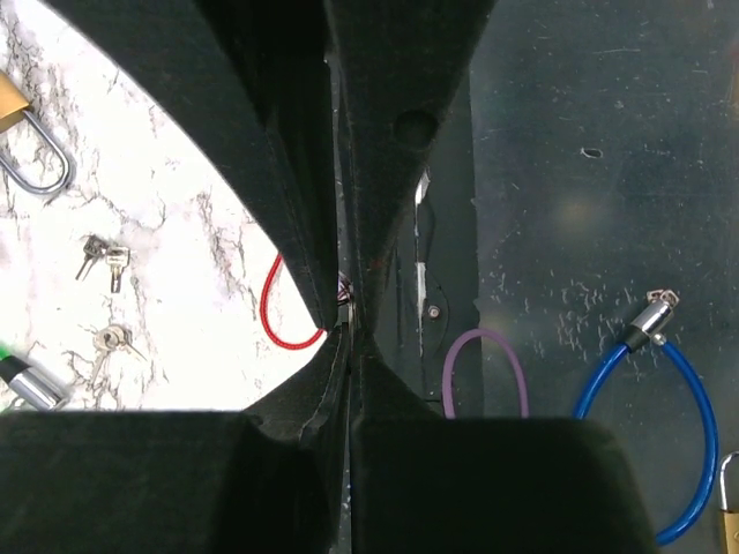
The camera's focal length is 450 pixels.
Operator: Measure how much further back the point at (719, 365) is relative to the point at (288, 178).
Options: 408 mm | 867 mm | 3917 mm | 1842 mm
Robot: 408 mm
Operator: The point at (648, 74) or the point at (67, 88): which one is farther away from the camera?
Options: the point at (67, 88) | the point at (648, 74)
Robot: the point at (648, 74)
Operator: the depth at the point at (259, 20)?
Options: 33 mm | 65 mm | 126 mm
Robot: 65 mm
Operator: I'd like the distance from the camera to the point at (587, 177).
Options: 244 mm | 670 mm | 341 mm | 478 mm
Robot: 478 mm
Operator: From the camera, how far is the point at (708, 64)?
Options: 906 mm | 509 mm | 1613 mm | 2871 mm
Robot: 509 mm
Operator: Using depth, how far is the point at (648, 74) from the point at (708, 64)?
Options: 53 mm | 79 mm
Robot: 79 mm
